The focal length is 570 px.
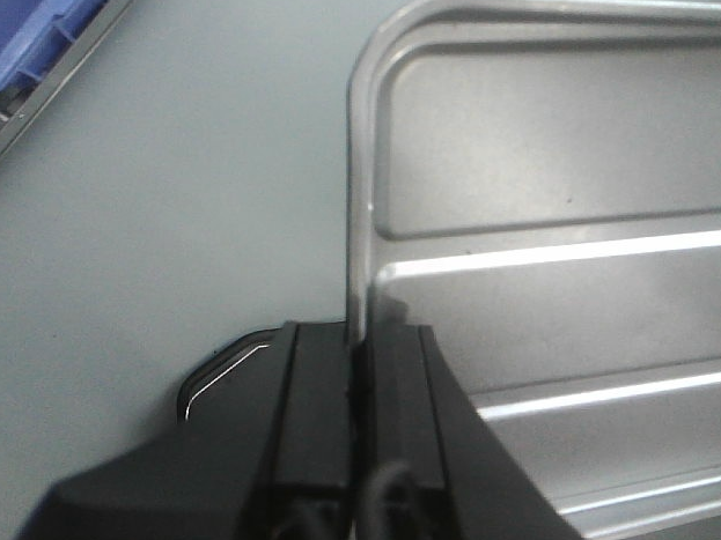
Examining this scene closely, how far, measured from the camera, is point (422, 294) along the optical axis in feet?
0.47

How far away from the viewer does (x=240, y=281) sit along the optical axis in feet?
3.11

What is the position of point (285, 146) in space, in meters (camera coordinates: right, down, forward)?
(-0.123, -0.203, 0.927)

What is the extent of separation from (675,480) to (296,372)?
0.15m

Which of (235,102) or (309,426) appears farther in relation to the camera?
(235,102)

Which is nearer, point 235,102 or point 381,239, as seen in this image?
point 381,239

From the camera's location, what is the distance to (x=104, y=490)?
0.06 m

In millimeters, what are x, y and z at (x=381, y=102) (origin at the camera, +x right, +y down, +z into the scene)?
(4, -34, 114)

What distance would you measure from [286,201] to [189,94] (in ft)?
0.74

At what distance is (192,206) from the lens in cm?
88.2

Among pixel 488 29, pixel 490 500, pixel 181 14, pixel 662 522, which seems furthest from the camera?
pixel 181 14

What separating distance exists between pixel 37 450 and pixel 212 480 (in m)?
1.13

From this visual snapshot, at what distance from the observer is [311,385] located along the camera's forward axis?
0.317 ft

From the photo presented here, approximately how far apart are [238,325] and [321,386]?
3.228ft

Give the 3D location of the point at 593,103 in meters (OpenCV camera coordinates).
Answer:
(0.054, -0.039, 0.135)

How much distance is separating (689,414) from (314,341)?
133 millimetres

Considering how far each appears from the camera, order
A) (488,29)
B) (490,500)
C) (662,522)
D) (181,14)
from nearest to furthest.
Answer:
(490,500) → (488,29) → (662,522) → (181,14)

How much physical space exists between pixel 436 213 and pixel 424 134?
0.78 inches

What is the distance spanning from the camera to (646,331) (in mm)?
168

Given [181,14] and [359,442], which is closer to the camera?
[359,442]

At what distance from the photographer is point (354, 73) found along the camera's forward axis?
0.356ft

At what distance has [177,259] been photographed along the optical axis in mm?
898

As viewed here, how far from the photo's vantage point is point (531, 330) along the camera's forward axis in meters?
0.15
